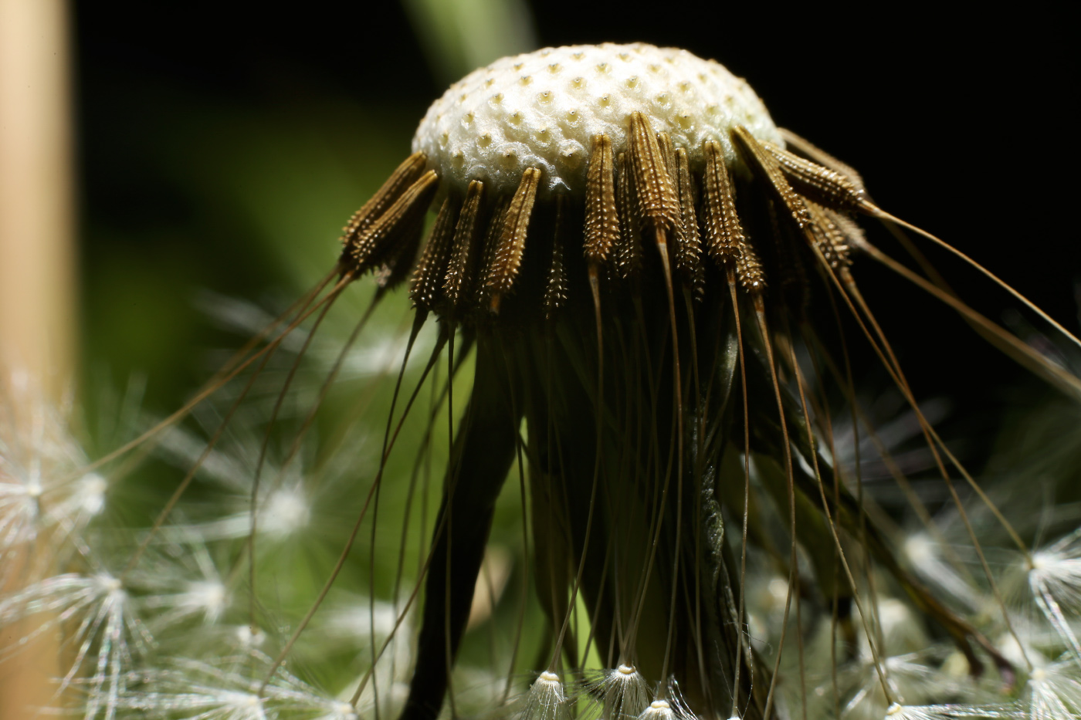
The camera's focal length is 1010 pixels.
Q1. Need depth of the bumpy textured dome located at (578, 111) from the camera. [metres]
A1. approx. 0.030 metres

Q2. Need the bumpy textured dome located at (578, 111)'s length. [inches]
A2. approx. 0.4 inches

